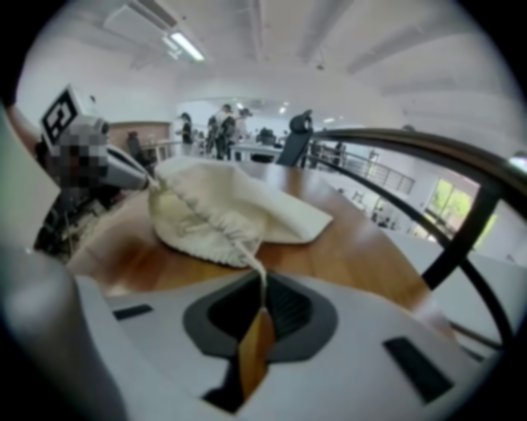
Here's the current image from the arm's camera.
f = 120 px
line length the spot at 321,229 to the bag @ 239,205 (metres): 0.160
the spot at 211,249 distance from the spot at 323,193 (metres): 0.399
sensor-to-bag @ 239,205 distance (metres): 0.153
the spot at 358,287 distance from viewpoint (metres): 0.123
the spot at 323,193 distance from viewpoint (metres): 0.411
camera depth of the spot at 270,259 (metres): 0.159
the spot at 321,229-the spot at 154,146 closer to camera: spot at 321,229
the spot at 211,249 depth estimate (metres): 0.145
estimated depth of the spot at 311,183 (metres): 0.489
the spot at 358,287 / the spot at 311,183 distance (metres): 0.427
